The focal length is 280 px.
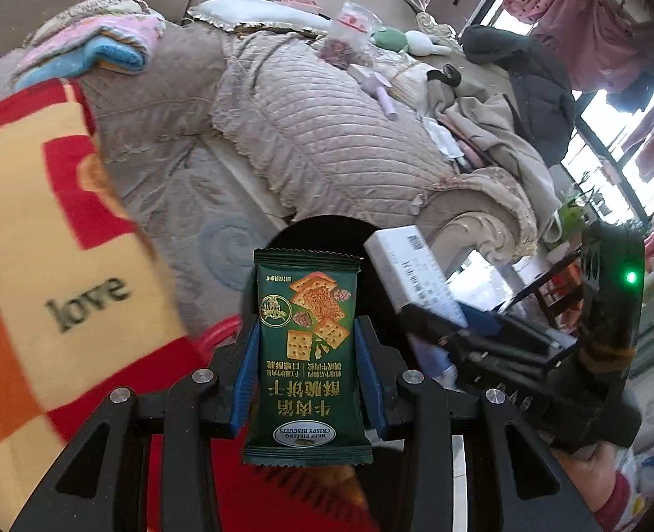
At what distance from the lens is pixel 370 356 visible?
9.3 cm

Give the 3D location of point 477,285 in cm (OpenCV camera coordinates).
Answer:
(68.8, 9.1, 115.8)

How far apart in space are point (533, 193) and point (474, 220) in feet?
0.924

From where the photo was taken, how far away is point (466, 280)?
3.676 feet

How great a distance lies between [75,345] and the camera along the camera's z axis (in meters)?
0.109

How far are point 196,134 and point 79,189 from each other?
0.959 m

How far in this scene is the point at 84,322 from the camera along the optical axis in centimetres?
11.9

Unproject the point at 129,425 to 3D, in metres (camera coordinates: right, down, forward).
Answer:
(-0.050, 0.042, 0.051)

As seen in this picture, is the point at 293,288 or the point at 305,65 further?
the point at 305,65

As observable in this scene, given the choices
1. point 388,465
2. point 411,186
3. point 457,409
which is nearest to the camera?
point 457,409

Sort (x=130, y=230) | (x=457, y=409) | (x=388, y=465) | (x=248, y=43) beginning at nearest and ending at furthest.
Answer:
(x=457, y=409)
(x=130, y=230)
(x=388, y=465)
(x=248, y=43)

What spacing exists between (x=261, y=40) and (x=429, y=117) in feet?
2.220

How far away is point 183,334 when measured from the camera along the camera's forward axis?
15.7 cm

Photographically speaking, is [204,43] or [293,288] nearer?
[293,288]

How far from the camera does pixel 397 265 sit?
0.636 ft

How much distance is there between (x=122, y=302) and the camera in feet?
0.458

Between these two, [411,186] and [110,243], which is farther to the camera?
[411,186]

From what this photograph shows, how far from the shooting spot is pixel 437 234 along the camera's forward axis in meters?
0.610

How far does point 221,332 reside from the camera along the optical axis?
413 millimetres

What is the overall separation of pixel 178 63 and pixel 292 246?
0.877 metres

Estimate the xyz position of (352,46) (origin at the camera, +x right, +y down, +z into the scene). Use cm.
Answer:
(11.3, -81.0, 81.7)

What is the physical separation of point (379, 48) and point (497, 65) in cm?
55.3

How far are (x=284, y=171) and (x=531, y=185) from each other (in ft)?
2.381
